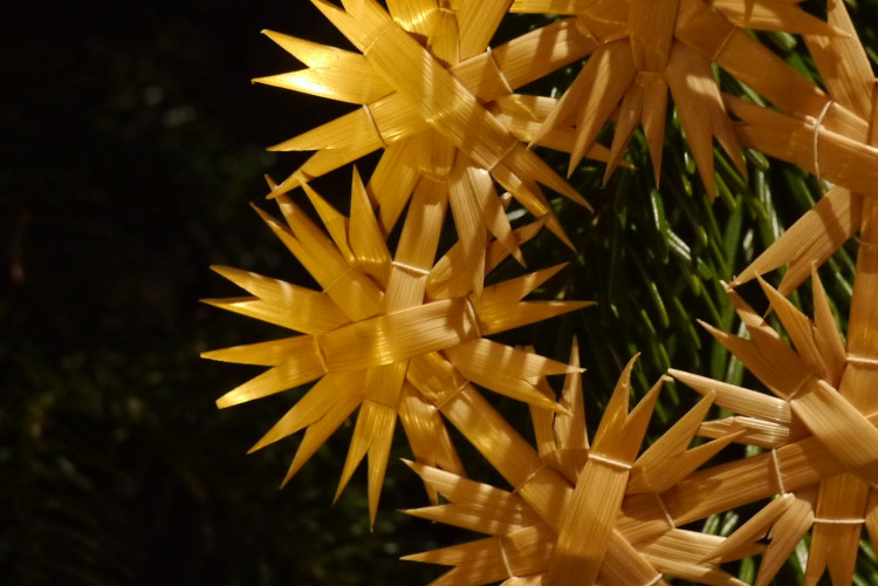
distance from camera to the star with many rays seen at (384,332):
17.0 centimeters
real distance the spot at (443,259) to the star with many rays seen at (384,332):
1.2 centimeters
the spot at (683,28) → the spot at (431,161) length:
3.6 centimeters
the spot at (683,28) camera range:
16.1 centimeters
